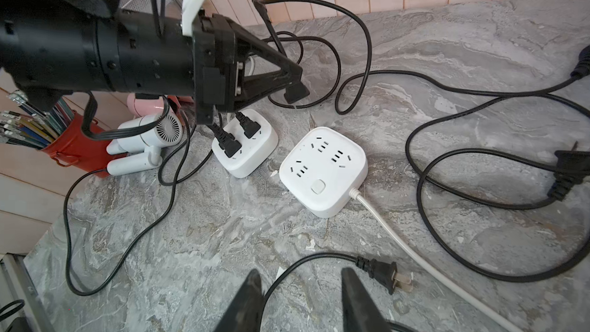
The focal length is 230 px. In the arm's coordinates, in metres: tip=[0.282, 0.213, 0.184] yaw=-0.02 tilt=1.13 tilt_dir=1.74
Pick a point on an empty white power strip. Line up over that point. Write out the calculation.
Empty white power strip: pixel (323, 166)
Going straight down, the gripper lands at: (367, 308)
Gap right in the picture ≈ -0.028 m
Gap up in the picture ≈ 0.142 m
Picture right, in the arm's axes = (cos(yaw), sin(yaw)) = (cos(-0.02), sin(-0.02)) = (1.000, -0.020)
Picture up, in the arm's axes = (-sin(yaw), cos(yaw)) = (0.020, 1.000)
Move = gap right * picture right + gap up * picture up = -0.028 * (1.000, -0.020) + 0.142 * (0.020, 1.000) = (-0.025, 0.143) m
New position = tip + move = (0.282, 0.213) + (-0.025, 0.143) = (0.257, 0.356) m
Distance to move = sqrt((-0.025)^2 + 0.143^2) = 0.145 m
Lined up before the move (within 0.02 m)? 0.145 >= 0.02, so no
